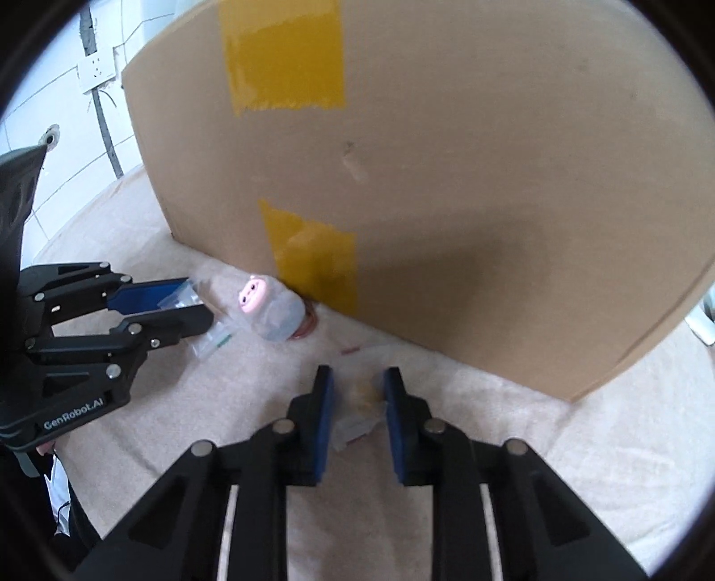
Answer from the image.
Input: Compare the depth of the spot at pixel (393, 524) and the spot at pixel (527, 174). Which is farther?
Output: My answer is the spot at pixel (393, 524).
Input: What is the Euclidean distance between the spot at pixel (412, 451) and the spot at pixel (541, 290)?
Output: About 6.6 cm.
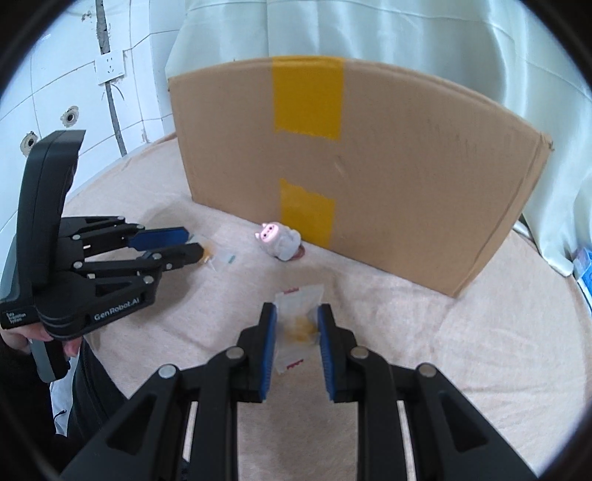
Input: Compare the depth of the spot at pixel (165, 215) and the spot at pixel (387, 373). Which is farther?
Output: My answer is the spot at pixel (165, 215).
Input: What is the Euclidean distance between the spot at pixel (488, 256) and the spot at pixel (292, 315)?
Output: About 15.5 cm.
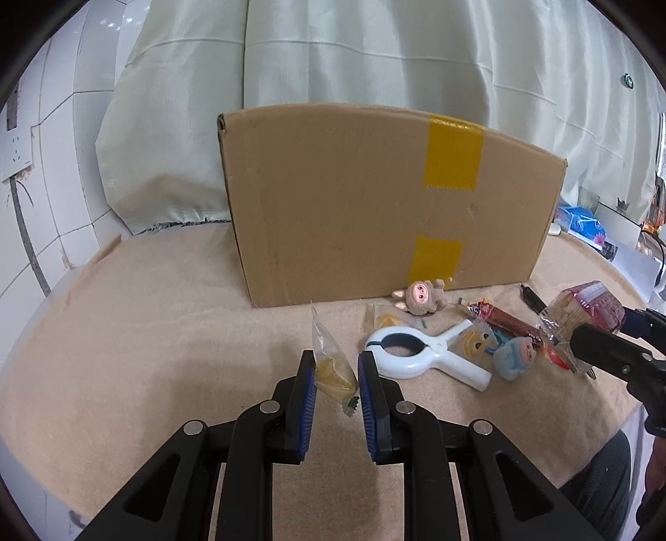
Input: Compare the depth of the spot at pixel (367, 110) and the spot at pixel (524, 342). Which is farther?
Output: My answer is the spot at pixel (524, 342).
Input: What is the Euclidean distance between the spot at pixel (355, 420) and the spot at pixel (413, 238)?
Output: About 14.7 cm.
